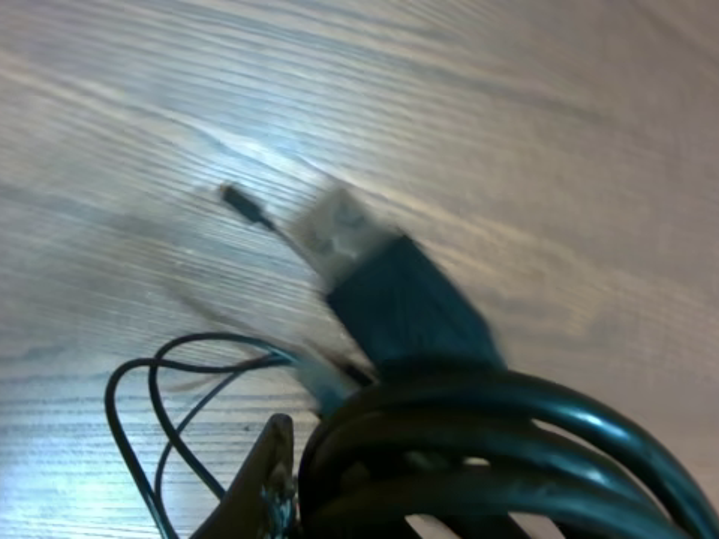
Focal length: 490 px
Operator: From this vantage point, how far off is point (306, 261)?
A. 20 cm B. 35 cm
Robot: B
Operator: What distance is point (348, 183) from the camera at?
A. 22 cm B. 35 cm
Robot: B
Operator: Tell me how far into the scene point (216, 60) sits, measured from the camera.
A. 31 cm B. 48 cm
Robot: A
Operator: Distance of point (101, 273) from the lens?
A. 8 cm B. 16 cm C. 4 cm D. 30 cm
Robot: D
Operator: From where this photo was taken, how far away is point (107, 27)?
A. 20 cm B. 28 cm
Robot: B
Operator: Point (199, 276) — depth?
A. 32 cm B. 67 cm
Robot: A
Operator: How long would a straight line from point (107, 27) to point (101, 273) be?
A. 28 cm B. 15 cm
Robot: B
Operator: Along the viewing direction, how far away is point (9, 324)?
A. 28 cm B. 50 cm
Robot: A
